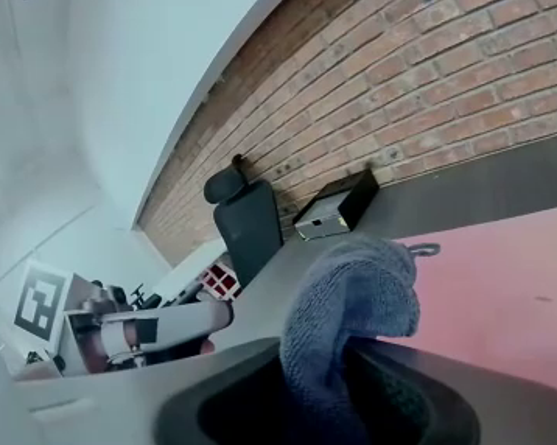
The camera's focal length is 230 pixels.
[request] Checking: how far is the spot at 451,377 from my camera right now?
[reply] Approximately 5.5 cm
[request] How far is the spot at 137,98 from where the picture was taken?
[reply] Approximately 116.9 cm
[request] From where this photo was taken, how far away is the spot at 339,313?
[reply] Approximately 9.0 cm
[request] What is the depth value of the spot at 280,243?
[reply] Approximately 99.4 cm
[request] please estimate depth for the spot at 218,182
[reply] Approximately 118.9 cm
